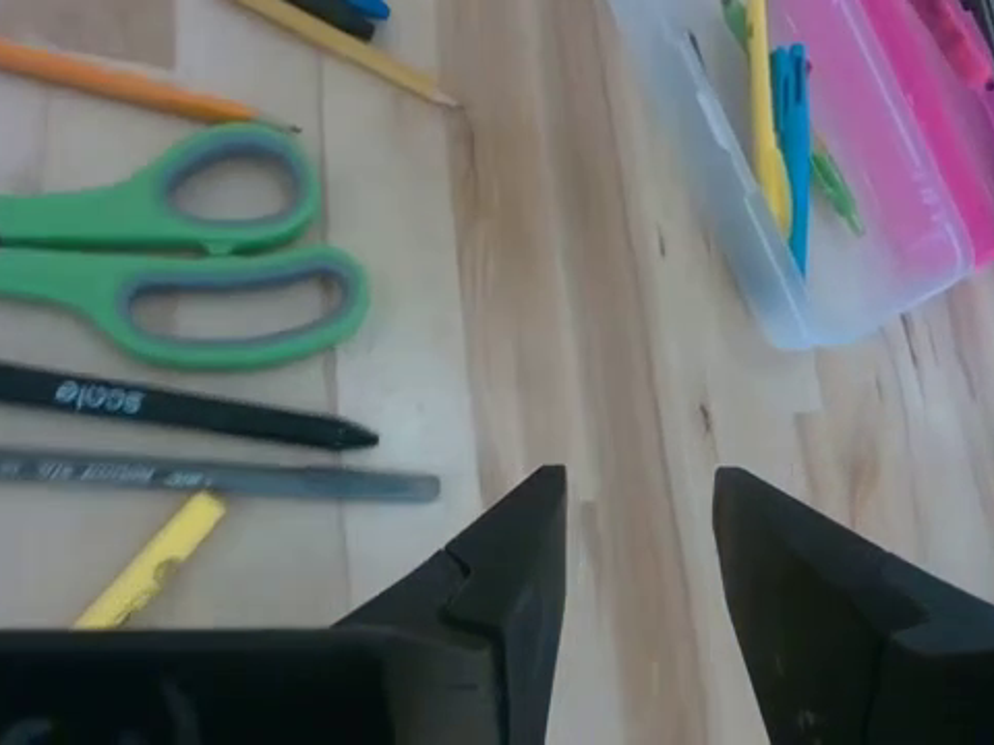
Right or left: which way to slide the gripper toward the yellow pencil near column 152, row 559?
left
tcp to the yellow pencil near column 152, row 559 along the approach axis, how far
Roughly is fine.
5 cm
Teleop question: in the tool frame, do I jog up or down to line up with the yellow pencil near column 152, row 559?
down
